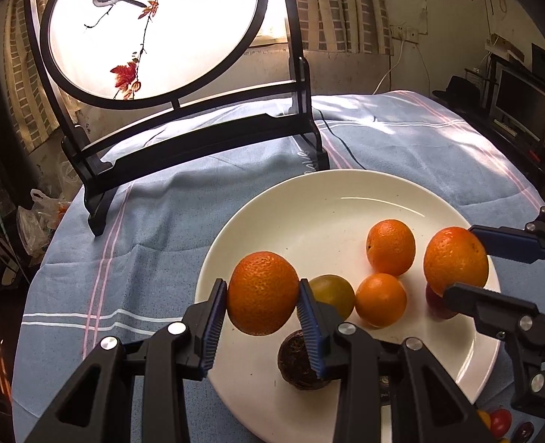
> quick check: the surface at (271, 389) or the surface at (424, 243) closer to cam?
I'd say the surface at (271, 389).
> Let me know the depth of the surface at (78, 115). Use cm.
70.8 cm, roughly.
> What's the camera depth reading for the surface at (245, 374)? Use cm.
12.6 cm or so.
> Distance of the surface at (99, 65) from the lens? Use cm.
Looks like 17.0 cm.
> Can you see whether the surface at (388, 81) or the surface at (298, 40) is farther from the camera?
The surface at (388, 81) lies farther out.
